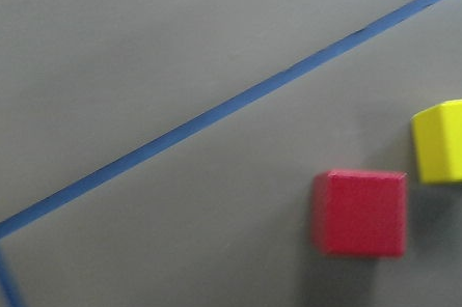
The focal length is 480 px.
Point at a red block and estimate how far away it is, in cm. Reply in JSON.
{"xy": [358, 216], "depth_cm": 29.2}
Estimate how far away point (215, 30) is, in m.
0.36
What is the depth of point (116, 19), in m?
0.35
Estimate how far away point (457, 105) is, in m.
0.30
